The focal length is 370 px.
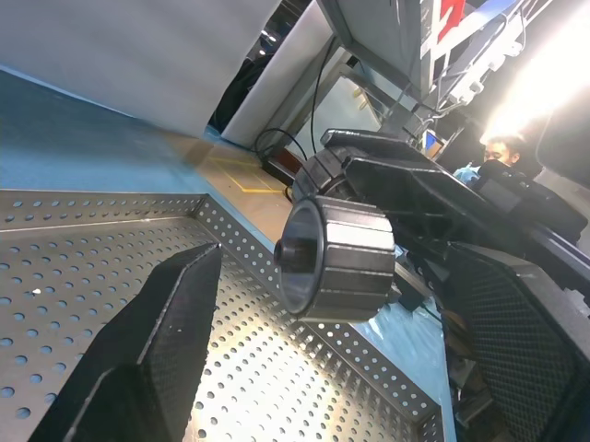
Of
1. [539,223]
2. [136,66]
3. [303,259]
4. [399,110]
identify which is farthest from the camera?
[399,110]

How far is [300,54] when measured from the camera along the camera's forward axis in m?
0.947

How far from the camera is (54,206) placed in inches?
11.61

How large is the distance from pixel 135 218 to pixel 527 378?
39.7 cm

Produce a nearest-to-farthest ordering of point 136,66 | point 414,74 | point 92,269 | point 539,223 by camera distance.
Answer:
point 539,223, point 92,269, point 136,66, point 414,74

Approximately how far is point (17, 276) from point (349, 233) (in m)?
0.255

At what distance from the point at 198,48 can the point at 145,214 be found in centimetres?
42.3

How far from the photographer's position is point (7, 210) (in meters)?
0.263

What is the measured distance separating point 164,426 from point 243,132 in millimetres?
990

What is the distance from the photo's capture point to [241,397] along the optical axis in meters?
0.282

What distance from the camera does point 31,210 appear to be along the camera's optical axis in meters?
0.278

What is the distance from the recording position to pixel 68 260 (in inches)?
11.20

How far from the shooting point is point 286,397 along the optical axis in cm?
31.6

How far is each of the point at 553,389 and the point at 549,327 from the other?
0.035 feet

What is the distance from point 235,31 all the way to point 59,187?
0.514 meters

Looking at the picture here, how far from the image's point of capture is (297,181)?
13.1 cm

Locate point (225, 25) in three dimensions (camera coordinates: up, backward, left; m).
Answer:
(0.382, -0.689, 0.137)

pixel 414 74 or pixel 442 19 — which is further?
pixel 414 74

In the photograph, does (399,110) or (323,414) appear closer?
(323,414)

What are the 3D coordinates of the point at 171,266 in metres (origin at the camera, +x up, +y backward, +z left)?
(-0.010, -0.080, 0.028)

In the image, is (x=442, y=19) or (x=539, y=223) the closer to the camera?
(x=539, y=223)

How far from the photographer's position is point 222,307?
367 millimetres

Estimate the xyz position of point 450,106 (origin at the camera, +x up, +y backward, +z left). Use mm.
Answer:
(324, -996, -427)
